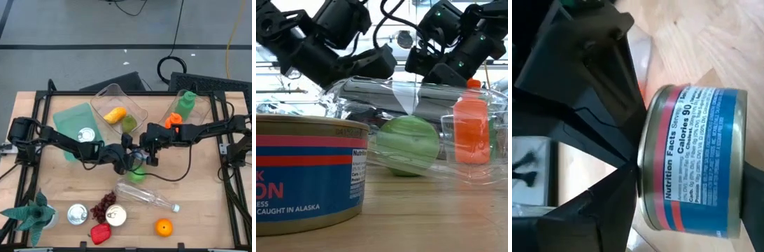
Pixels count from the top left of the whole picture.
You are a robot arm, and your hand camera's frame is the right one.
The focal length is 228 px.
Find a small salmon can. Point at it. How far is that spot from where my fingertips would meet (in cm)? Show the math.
Where the fingertips would meet: at (683, 168), depth ≈ 11.0 cm
Small salmon can: at (695, 160), depth ≈ 9.0 cm
Ahead = object depth - fingertip depth = 9.0 - 11.0 = -2.0 cm
Right of the fingertips ≈ 0.3 cm
Down from the fingertips ≈ -0.6 cm
Total distance = sqrt(ahead^2 + right^2 + down^2) = sqrt((-2.0)^2 + 0.3^2 + (-0.6)^2) = 2.1 cm
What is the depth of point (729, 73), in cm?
19.0
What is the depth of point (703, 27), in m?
0.227
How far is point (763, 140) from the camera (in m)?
0.155
